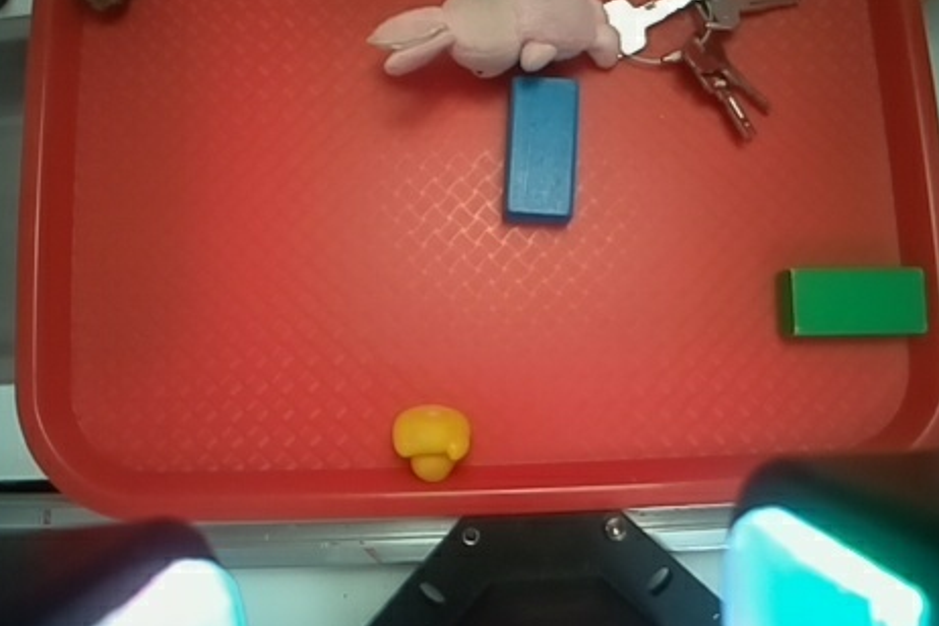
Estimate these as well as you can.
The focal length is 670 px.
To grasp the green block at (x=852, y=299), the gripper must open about 1.2 inches.
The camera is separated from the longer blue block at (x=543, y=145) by 11.3 inches.
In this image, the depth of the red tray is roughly 11.7 inches.
